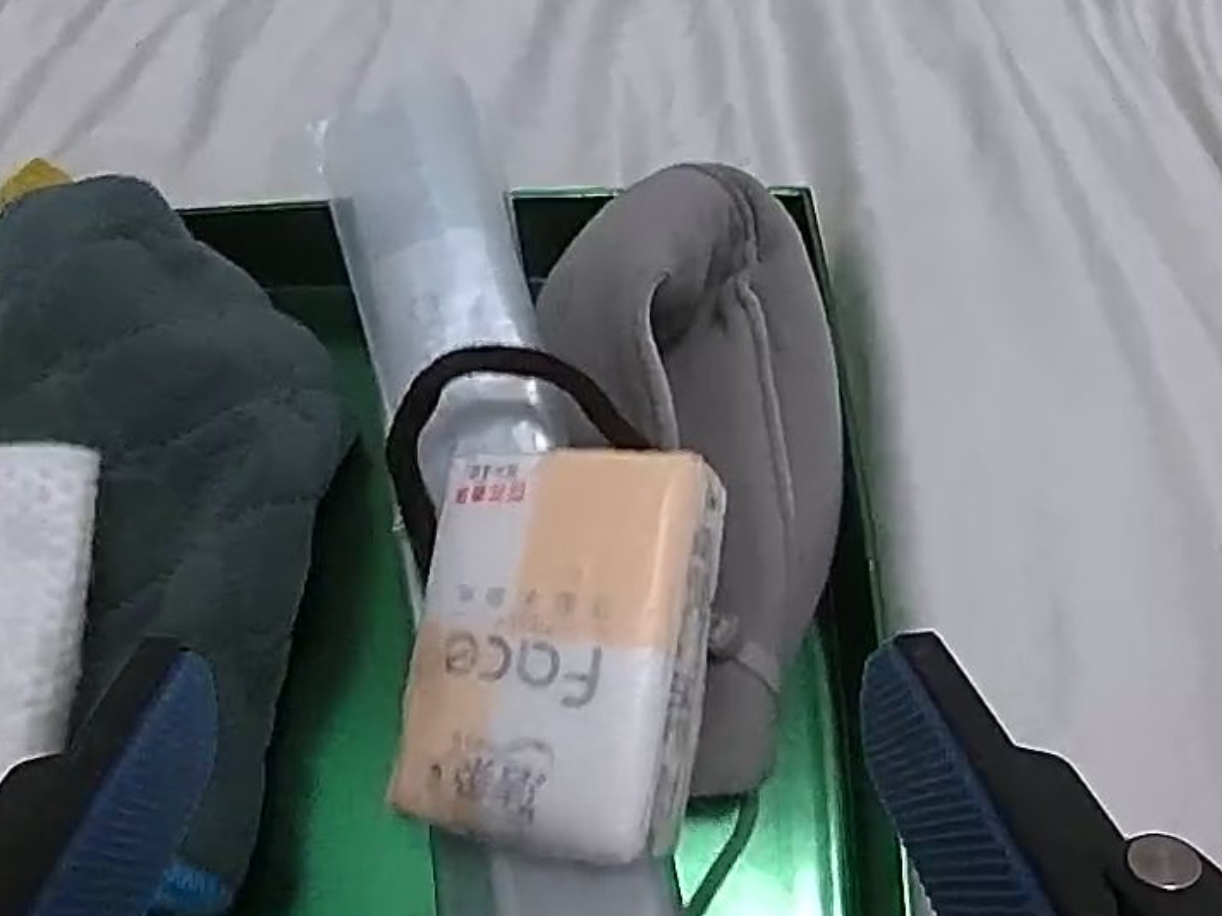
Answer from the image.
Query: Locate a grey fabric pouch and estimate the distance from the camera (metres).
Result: [729, 366], 0.212 metres
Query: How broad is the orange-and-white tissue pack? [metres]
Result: approx. 0.049 metres
